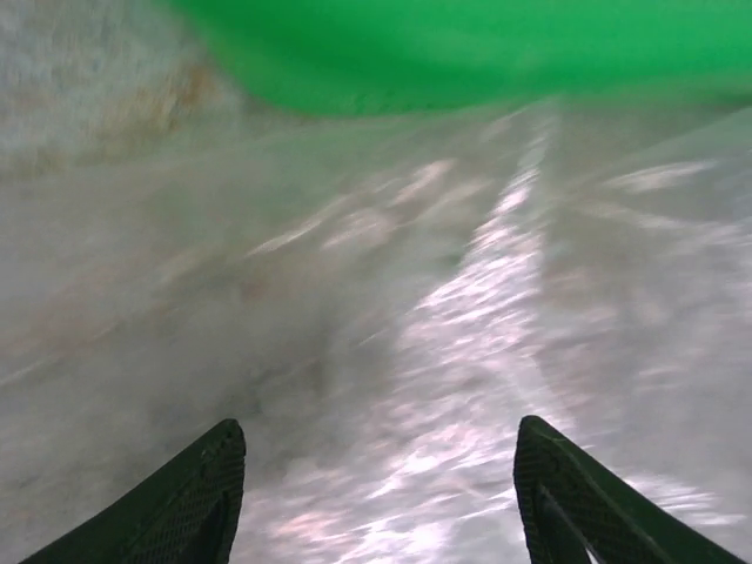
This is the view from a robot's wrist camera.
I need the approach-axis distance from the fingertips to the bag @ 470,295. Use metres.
0.069m more.
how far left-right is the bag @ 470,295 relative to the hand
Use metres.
Around 0.031m to the right.
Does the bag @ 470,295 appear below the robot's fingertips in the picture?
No.
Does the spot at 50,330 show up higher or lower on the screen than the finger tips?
The spot at 50,330 is higher in the shot.
